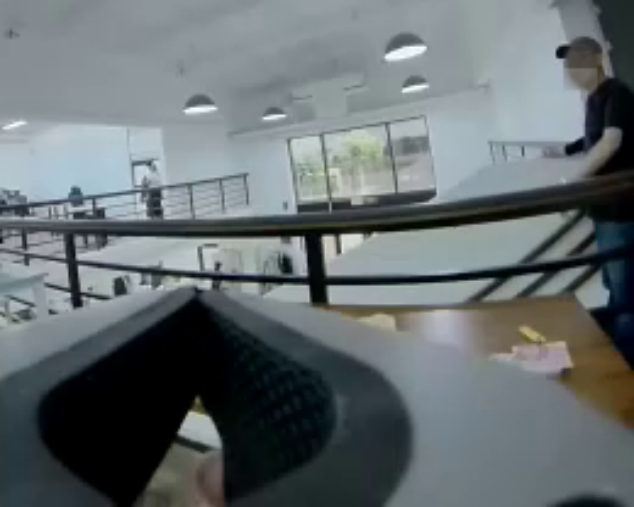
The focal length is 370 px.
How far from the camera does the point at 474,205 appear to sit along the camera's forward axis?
3.690 ft

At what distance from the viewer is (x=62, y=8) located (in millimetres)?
3058

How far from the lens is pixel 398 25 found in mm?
5621

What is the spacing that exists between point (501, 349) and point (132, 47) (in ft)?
18.776

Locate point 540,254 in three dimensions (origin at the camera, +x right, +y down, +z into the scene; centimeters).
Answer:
(138.7, 7.8, 235.8)

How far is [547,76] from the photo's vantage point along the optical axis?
3436 mm

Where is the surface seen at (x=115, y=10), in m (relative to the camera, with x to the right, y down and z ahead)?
(-2.516, -3.026, 3.528)

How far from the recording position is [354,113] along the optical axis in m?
6.475

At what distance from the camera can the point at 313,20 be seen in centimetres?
514.8

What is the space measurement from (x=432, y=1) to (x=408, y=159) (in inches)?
110.21

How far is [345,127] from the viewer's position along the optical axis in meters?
6.590

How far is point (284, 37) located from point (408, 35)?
2350mm

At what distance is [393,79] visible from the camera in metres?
6.298

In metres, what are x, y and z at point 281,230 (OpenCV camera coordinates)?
(-0.120, -0.077, 1.313)

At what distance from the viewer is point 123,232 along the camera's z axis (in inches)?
60.55

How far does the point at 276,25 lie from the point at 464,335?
218.67 inches

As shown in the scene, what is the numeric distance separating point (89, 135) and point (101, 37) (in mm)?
1707
